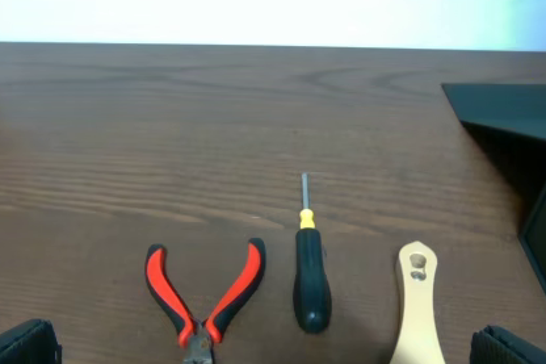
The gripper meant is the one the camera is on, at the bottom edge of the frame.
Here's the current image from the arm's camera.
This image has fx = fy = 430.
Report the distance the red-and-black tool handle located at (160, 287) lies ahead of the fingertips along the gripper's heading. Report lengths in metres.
0.153 metres
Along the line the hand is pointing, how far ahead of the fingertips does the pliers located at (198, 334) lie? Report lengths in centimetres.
12.3 centimetres
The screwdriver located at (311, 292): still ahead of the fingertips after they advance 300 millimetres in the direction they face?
no
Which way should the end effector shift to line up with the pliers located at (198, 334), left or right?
left
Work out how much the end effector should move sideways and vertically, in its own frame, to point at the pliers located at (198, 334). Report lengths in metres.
left: 0.040 metres, down: 0.115 metres
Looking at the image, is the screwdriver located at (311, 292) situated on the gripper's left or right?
right
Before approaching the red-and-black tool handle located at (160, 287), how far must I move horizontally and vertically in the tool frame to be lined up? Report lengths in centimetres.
left: 6.9 centimetres, down: 10.3 centimetres
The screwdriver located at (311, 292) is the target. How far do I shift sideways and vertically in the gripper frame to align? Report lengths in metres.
right: 0.028 metres, down: 0.098 metres
